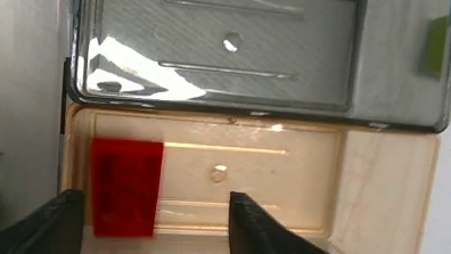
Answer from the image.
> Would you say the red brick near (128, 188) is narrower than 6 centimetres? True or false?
True.
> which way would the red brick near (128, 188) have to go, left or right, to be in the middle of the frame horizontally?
right
